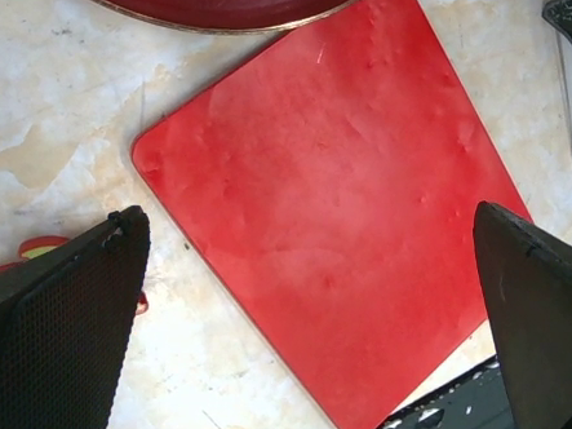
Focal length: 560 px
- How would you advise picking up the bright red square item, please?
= Gently lift one edge first, then grip it firmly there and raise it slowly.
- The flat red lid @ (336, 224) — depth (m)?
= 0.351
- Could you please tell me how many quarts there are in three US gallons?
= There are 12 quarts in three US gallons.
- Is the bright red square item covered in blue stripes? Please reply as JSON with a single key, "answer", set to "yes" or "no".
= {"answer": "no"}
- Compared to 0.14m, is the flat red lid @ (336, 224) wider? Answer yes or no.
= Yes.
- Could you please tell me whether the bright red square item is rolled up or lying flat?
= Lying flat
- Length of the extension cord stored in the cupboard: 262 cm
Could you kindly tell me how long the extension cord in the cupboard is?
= 262 cm
